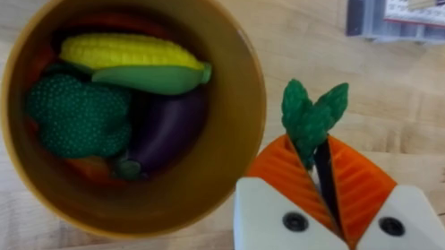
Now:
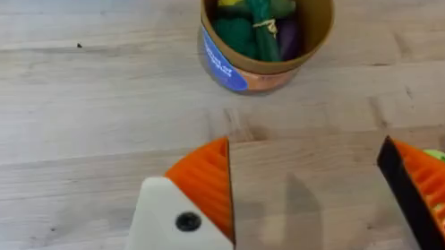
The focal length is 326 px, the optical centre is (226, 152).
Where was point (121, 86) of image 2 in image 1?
out of view
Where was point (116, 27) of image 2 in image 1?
out of view
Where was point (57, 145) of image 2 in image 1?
out of view
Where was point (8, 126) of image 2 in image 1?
out of view
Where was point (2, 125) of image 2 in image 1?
out of view
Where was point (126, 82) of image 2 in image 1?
out of view
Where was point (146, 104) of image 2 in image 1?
out of view
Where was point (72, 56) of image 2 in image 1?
out of view
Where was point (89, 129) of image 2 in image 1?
out of view
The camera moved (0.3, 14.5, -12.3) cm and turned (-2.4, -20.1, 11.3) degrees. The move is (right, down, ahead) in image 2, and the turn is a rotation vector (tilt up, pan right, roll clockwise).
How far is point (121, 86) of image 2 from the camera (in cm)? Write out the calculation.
Match in image 1: out of view, so can't triangulate
Estimated depth: about 32.2 cm
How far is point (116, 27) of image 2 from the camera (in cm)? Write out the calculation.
Match in image 1: out of view, so can't triangulate
Estimated depth: about 32.3 cm
